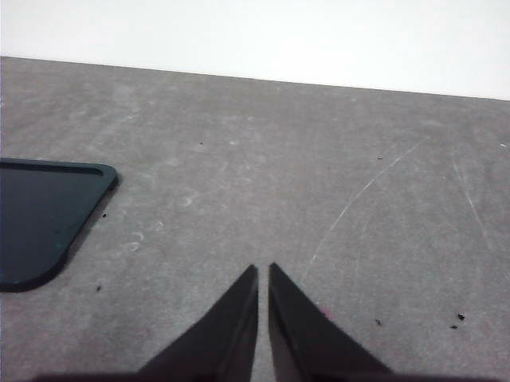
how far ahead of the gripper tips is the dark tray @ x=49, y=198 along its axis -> Something like 20.1cm.
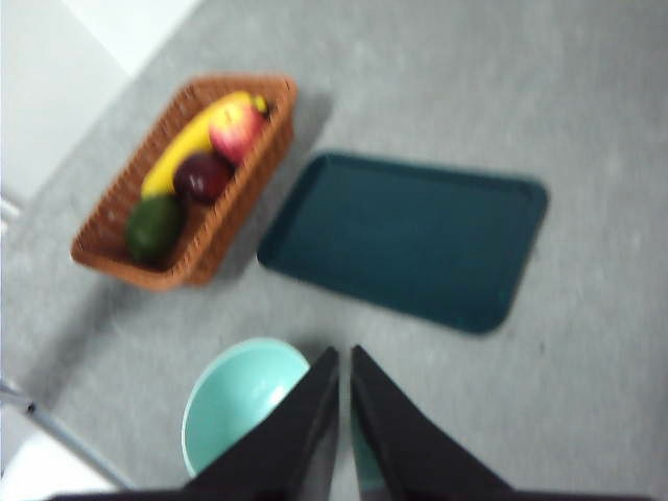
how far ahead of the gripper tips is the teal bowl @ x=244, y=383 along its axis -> Something like 24.9cm.
